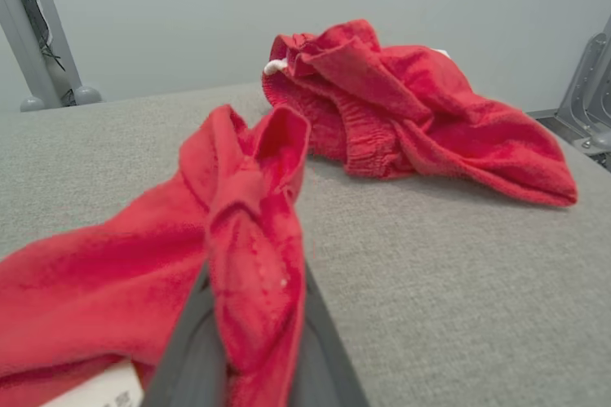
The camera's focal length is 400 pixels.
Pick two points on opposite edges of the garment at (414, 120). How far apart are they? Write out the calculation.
Real size ≈ 19.7 cm
Edge pixels: (269, 62), (574, 184)
Size in the image = sqrt((574 - 269)^2 + (184 - 62)^2) = 328 px
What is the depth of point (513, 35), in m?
0.729
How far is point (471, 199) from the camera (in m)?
0.214
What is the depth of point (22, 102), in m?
0.639
